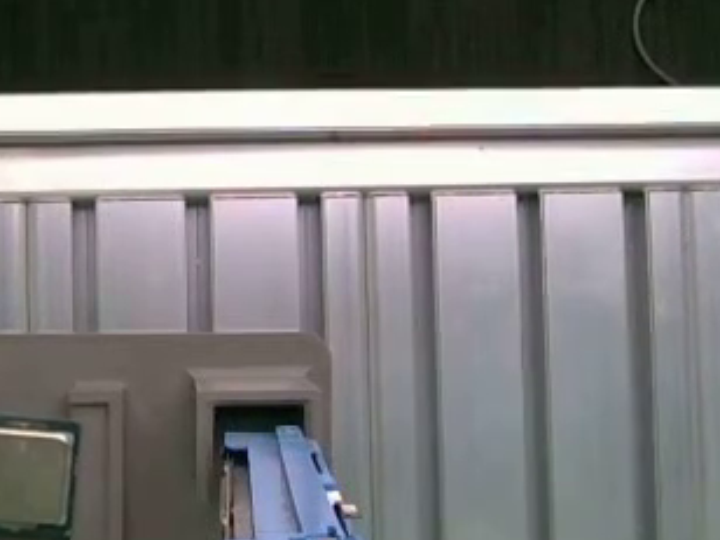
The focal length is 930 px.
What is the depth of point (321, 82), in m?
1.159
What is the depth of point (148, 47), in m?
1.144
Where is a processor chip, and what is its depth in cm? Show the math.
Location: (17, 459)
Edge pixels: (15, 530), (22, 418)
Size in the image = sqrt((22 - 15)^2 + (530 - 418)^2) = 112 px
Actual size: about 3.6 cm
Depth = focal length * actual size / size in the image = 930 * 3.6 / 112 = 29.9 cm
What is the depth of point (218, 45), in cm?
115.1
